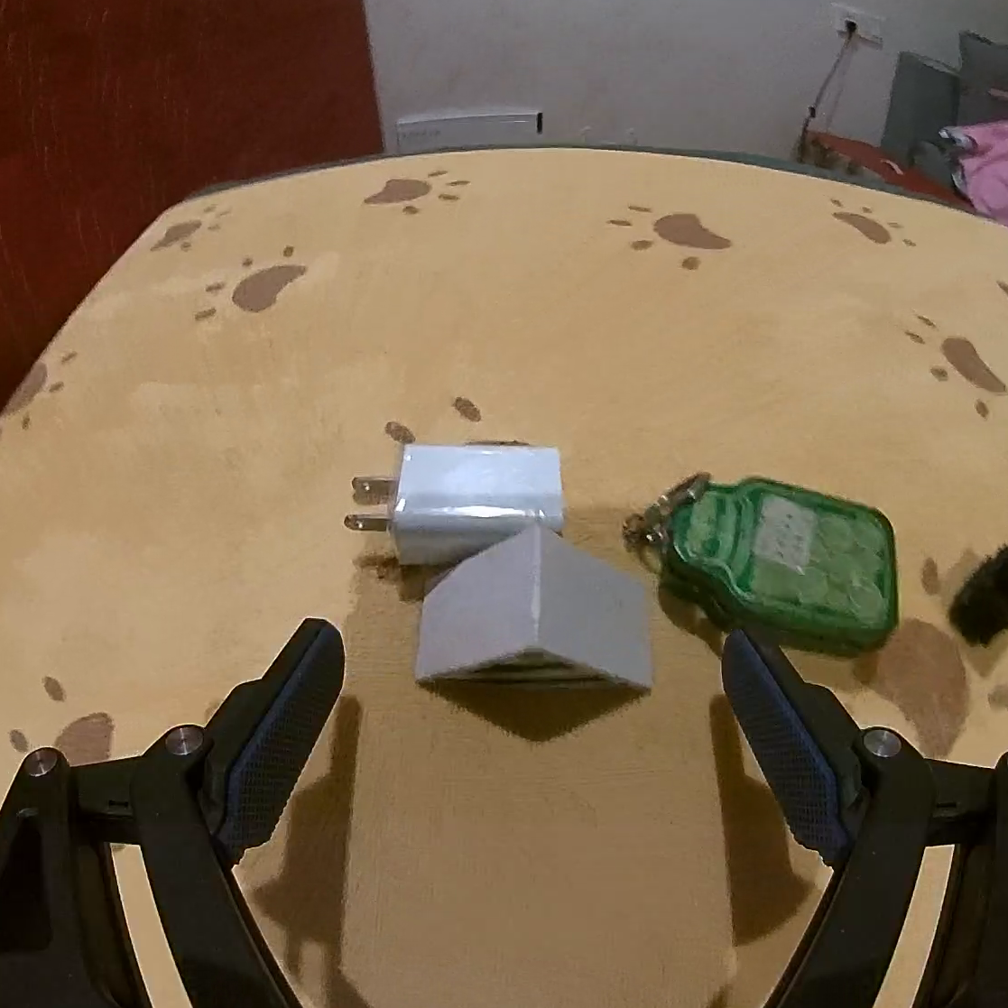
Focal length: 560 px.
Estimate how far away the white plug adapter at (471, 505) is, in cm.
14.2
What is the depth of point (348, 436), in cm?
18.1
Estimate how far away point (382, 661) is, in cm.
13.4
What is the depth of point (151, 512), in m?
0.163
